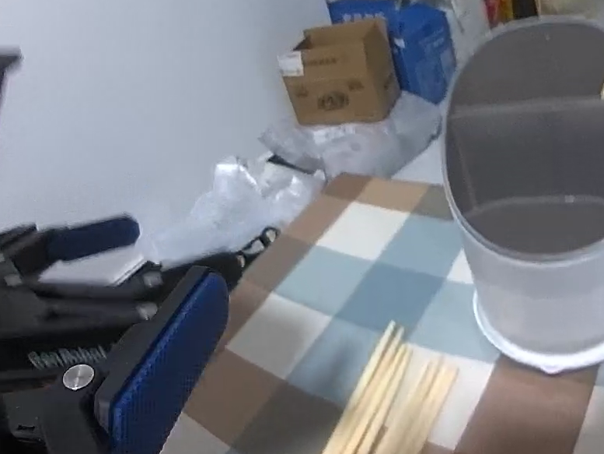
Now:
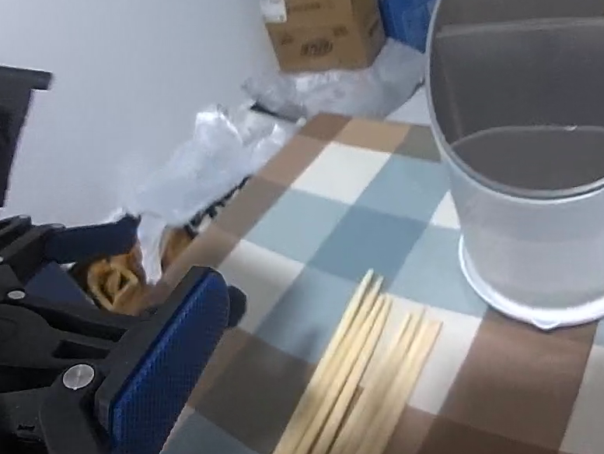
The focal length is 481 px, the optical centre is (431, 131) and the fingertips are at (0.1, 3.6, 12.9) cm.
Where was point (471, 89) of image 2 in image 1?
[483, 162]
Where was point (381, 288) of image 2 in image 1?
[402, 338]
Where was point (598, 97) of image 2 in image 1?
[597, 169]
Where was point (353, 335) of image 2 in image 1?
[378, 380]
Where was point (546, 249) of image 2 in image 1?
[551, 303]
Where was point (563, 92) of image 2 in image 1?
[564, 164]
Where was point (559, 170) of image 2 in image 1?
[561, 236]
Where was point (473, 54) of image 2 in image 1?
[484, 131]
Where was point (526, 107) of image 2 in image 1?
[532, 178]
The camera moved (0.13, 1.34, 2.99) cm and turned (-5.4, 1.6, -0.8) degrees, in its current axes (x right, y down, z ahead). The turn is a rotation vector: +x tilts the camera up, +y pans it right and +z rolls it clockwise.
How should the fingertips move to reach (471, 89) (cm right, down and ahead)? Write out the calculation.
Match in image 1: (483, 162)
Lens distortion: small
Corrected for the turn = (483, 162) rotated by (5.4, -1.6, 0.8) degrees = (469, 117)
Parallax in y = 117 - 89 = 28 px
Pixels from centre = 117 - 131 = -14 px
Depth = (focal length * move down - pixels from centre * move ahead) / parallax = (481 * 1.34 - (-14) * 2.99) / 28 = (644.54 - (-41.86)) / 28 = 686.4 / 28 = 24.5 cm
Right of the camera = (x - centre x) * depth / focal length = (471 - 431) * 24.5 / 481 = 2.0 cm
Down from the camera = (y - centre y) * depth / focal length = (89 - 131) * 24.5 / 481 = -2.1 cm
Offset = (right, down, depth) - fingertips = (2.0, -2.1, 24.5) - (0.1, 3.6, 12.9) = (1.9, -5.7, 11.6) cm
Would closing now pinch that exact spot? no
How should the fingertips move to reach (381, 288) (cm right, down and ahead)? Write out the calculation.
Match in image 1: (402, 338)
Lens distortion: too large to triangulate
Depth by eye: about 28.5 cm
Right of the camera: about -3.1 cm
Down from the camera: about 9.7 cm
Offset = (right, down, depth) - fingertips = (-3.1, 9.7, 28.5) - (0.1, 3.6, 12.9) = (-3.2, 6.1, 15.6) cm
Would closing now pinch that exact spot? no
